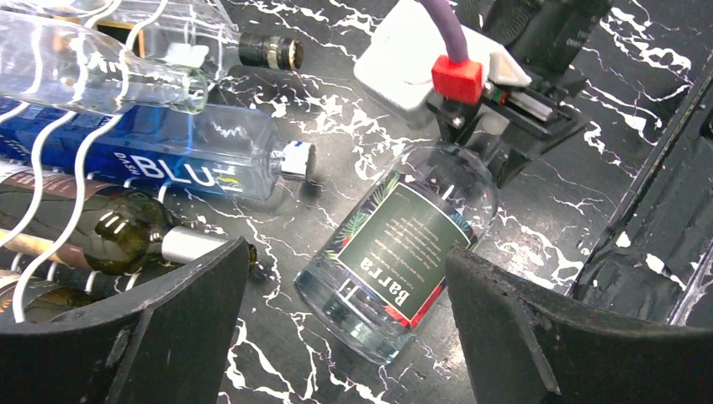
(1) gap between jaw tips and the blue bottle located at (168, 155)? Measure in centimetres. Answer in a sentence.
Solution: Right now, the blue bottle located at (168, 155) is 21.0 cm from the gripper tips.
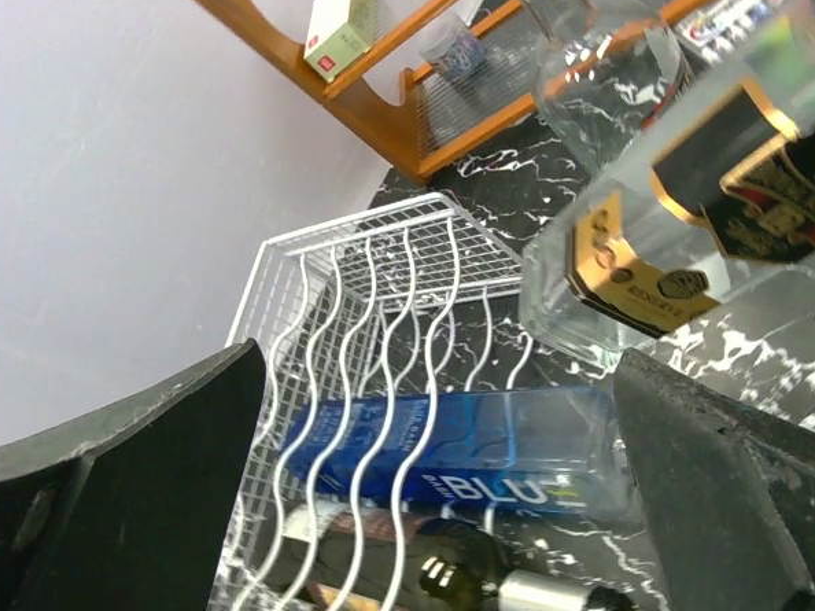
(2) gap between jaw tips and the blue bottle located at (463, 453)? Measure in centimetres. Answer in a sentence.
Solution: Right now, the blue bottle located at (463, 453) is 24.2 cm from the gripper tips.
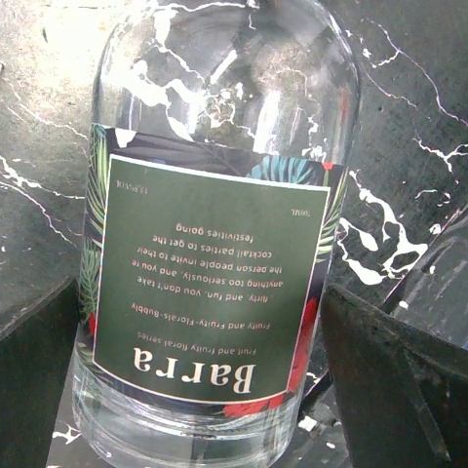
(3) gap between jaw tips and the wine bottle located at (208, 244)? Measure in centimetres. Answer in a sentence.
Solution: Right now, the wine bottle located at (208, 244) is 3.9 cm from the gripper tips.
